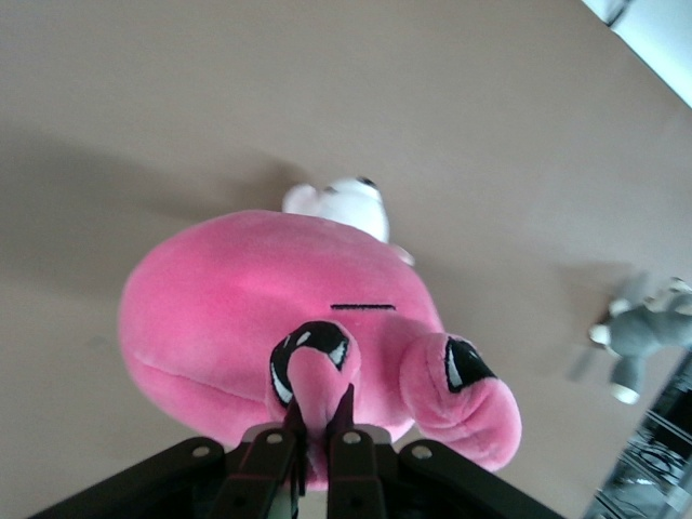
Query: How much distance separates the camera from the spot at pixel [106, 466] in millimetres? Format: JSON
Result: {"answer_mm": 565}
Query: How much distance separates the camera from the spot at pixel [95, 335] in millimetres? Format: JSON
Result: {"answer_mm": 504}
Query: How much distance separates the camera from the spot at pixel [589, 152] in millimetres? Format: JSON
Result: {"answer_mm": 724}
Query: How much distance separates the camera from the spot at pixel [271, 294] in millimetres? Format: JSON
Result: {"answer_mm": 188}
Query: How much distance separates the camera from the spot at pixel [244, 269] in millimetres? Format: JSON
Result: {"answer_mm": 191}
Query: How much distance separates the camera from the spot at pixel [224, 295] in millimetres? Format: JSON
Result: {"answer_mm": 188}
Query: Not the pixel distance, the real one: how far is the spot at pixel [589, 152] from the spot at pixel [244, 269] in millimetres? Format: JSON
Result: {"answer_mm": 735}
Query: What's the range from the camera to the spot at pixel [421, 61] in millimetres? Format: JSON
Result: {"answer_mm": 549}
